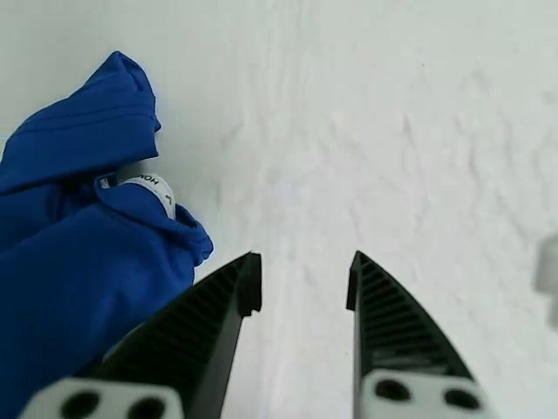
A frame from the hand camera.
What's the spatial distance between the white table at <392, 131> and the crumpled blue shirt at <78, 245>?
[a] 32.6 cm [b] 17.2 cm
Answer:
b
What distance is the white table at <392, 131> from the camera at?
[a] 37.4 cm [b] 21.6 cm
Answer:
b
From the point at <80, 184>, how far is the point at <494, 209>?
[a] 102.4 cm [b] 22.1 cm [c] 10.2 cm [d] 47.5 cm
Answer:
b
